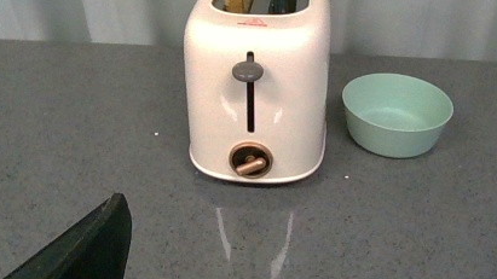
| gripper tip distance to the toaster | 282 mm |
